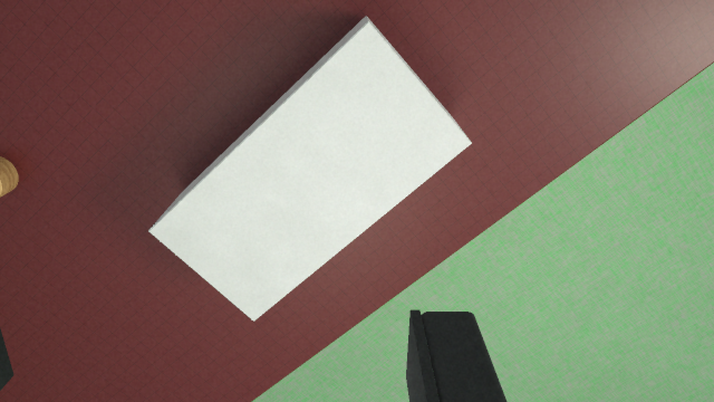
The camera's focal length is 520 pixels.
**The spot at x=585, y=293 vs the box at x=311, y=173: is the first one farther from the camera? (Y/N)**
Y

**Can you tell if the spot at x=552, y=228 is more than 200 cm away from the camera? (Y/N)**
N

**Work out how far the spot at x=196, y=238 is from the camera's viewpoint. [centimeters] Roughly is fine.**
Depth: 39 cm.

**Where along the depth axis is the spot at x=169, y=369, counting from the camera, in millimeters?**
The camera is 544 mm from the spot at x=169, y=369.

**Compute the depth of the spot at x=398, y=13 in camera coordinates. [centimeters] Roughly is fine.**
41 cm, roughly.

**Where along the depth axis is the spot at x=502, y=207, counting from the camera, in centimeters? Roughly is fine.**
Looks like 47 cm.

